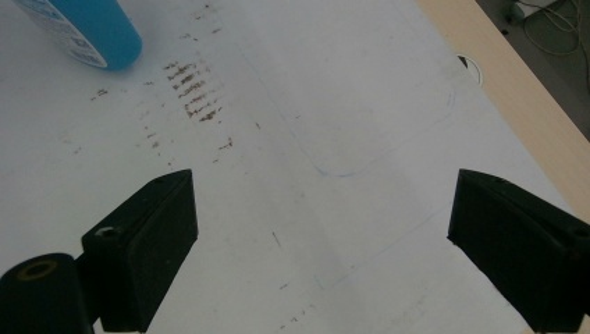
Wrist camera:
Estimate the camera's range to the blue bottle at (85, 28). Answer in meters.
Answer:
0.205 meters
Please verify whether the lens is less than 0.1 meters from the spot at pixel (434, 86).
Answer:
no
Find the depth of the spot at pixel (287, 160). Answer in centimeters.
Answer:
28.3 centimeters
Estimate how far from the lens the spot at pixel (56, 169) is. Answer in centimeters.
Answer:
26.5 centimeters
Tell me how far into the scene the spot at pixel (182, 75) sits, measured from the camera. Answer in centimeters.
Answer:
29.5 centimeters
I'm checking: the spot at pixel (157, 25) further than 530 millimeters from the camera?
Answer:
no
